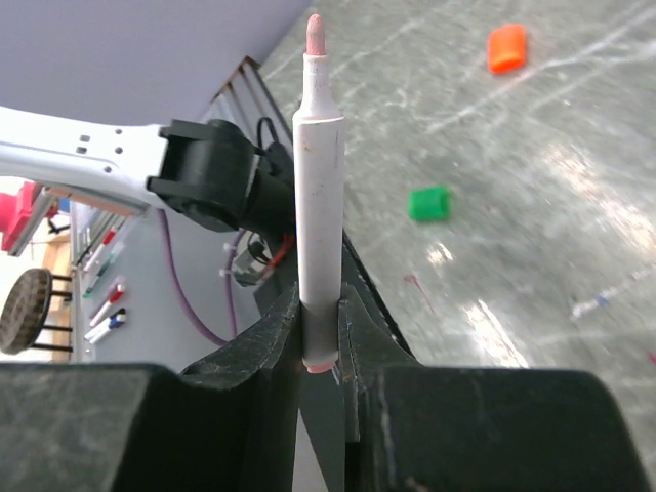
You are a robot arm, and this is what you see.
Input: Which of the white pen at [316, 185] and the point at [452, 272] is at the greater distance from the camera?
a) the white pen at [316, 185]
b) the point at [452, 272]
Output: b)
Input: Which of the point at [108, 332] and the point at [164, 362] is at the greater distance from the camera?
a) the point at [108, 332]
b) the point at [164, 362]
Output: a)
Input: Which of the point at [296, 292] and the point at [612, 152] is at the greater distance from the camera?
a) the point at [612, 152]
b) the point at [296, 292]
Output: a)
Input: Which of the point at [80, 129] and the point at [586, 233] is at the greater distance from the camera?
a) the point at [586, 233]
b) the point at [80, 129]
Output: b)
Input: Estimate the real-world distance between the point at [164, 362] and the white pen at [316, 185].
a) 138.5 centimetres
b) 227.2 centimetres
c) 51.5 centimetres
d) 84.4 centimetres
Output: c)
